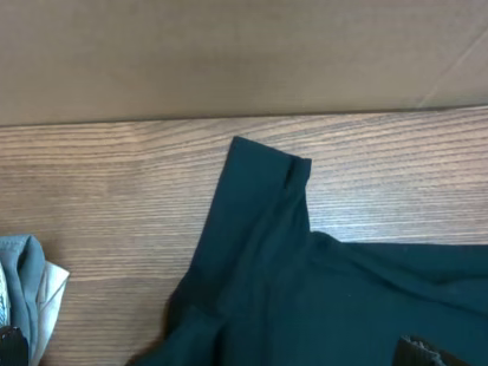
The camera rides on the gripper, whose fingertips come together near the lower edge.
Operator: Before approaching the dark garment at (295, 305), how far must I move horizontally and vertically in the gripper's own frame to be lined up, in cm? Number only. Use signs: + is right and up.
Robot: (7.7, -15.5)
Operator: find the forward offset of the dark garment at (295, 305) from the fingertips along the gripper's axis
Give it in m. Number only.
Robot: 0.204
